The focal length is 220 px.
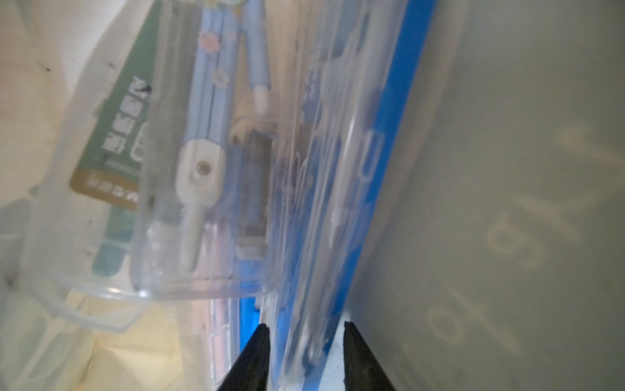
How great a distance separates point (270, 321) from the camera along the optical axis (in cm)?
11.9

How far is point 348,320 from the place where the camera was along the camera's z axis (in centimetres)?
12.1

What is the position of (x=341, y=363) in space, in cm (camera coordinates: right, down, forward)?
(1.9, 7.1, 10.6)

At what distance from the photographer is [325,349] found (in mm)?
103

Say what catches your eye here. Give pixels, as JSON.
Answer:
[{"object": "blue compass", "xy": [203, 169]}]

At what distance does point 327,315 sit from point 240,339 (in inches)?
2.69

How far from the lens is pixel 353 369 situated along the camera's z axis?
73 mm

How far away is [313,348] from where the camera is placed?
4.05 inches

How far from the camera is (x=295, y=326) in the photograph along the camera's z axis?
105 mm

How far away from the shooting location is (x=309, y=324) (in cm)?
10.2

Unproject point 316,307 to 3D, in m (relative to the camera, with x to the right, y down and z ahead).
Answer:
(0.006, 0.043, 0.100)

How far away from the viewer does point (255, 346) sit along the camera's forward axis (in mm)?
77
